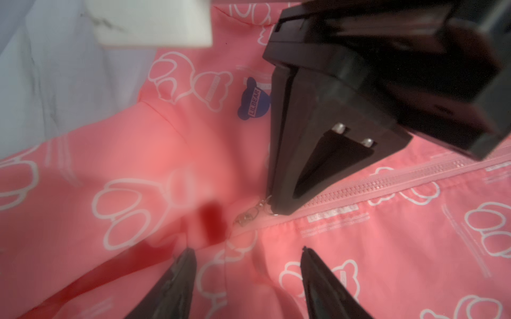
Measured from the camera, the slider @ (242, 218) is thirteen centimetres away.
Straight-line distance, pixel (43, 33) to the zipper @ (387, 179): thirty-four centimetres.
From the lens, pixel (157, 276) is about eleven centimetres away.
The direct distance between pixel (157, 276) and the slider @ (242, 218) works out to six centimetres.
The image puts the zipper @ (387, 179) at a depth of fourteen centimetres.
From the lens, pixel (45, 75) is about sixteen centimetres away.
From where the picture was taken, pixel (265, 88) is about sixteen centimetres away.
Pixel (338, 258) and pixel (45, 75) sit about twenty-nine centimetres from each other.
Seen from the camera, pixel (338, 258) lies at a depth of thirteen centimetres.
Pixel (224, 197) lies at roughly fourteen centimetres from the camera.
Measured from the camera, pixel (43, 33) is seventeen centimetres away.
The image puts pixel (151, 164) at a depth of thirteen centimetres.
